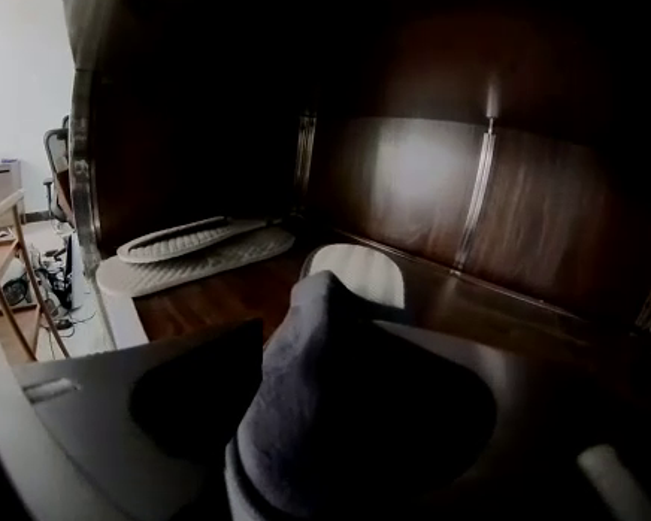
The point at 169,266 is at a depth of 8.5 in.
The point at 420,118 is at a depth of 12.2 in.
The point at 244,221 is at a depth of 12.6 in.
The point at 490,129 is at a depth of 10.1 in.
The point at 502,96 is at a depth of 8.9 in.
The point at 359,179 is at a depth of 16.3 in.
